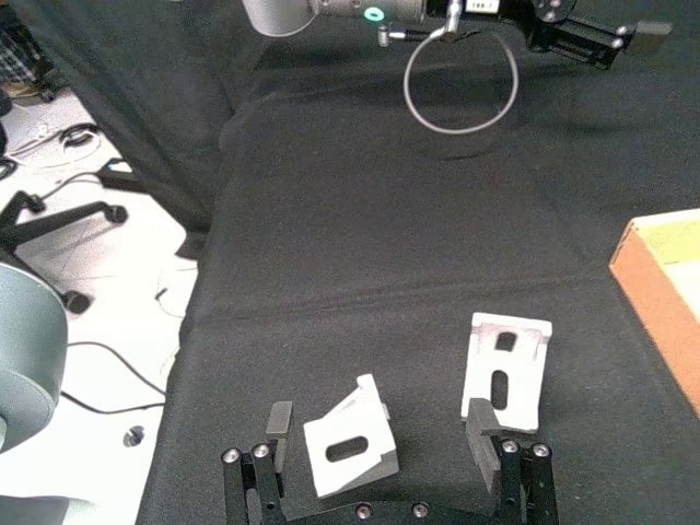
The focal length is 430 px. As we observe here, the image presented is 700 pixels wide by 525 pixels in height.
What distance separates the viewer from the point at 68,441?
3.470 ft

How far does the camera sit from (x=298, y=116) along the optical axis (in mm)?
415

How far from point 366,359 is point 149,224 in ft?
4.82

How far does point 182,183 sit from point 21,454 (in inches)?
30.97

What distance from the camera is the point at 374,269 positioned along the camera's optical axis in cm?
28.6

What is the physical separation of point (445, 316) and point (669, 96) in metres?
0.30

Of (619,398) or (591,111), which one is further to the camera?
(591,111)

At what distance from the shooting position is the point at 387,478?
0.20 meters

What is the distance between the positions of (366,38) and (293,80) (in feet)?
0.36

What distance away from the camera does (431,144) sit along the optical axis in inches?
14.22

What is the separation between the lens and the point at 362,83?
0.44 metres

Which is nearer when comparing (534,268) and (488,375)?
(488,375)

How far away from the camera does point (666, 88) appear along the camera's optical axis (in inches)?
14.62

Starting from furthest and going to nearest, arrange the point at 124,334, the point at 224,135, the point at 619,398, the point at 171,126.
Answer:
1. the point at 124,334
2. the point at 171,126
3. the point at 224,135
4. the point at 619,398

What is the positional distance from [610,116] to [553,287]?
7.55 inches

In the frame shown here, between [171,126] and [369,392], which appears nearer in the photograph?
[369,392]

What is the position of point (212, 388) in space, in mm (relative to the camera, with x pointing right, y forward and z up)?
(-78, 245, -72)

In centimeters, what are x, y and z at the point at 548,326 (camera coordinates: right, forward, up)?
(9.2, 19.7, -2.9)

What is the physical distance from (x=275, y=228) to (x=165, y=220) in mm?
1329

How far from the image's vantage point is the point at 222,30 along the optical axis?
2.692 feet

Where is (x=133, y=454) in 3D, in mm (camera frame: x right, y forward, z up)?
(-504, 1001, -449)

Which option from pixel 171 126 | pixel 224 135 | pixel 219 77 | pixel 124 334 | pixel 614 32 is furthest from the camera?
pixel 124 334

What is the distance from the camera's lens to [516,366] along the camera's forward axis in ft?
0.72
